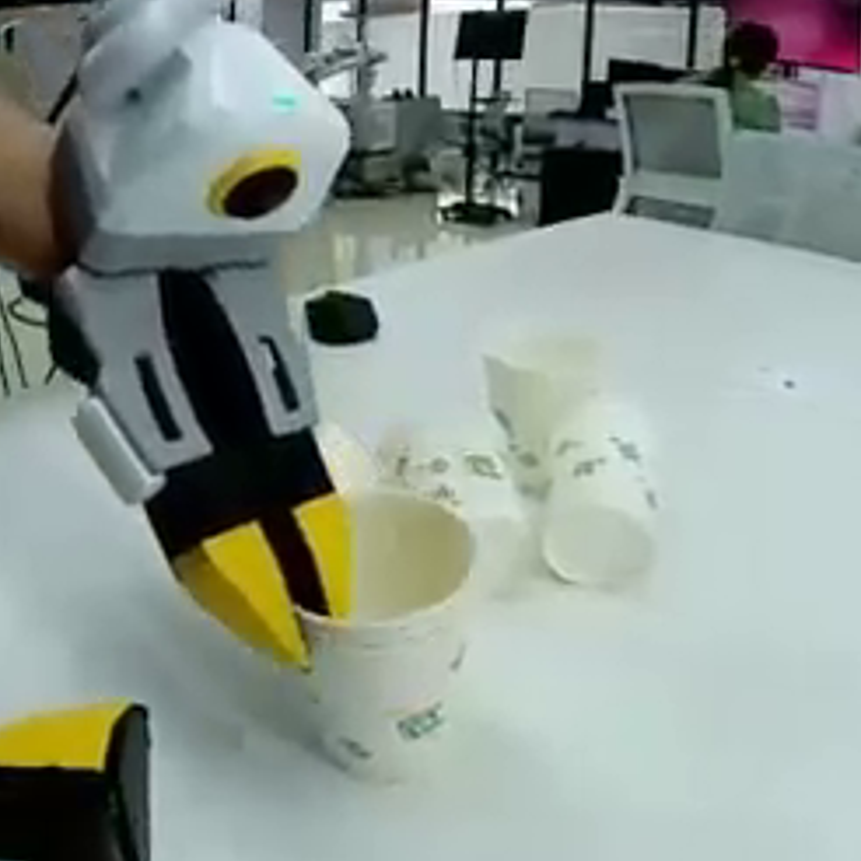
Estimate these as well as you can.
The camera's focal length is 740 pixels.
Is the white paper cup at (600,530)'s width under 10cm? yes
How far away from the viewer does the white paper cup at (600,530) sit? 34.5cm
